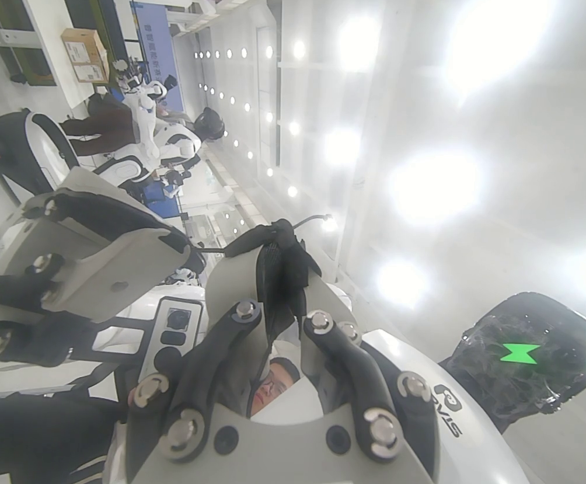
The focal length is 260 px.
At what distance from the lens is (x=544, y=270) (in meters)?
3.75

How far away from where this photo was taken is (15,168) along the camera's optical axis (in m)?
1.60

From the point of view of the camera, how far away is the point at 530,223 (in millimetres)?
3745

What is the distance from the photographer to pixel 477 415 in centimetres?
31.3

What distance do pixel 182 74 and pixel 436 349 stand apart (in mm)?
9195

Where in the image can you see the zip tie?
(312, 219)

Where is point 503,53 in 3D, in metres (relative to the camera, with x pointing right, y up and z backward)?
(2.807, 2.497, -3.652)

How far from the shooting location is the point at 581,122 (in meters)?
3.17

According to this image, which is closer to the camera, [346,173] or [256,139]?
[346,173]

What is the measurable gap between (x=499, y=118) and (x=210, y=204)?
6387mm

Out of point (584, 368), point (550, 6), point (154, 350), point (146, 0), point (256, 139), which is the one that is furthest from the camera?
point (256, 139)

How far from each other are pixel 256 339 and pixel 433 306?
19.247 ft

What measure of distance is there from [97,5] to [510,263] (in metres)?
5.71

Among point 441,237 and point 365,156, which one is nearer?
point 441,237

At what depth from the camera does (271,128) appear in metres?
7.32

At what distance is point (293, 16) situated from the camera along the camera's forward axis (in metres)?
6.10

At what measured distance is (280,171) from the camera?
7527mm

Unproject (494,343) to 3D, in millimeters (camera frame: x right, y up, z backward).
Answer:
(340, -172, -436)
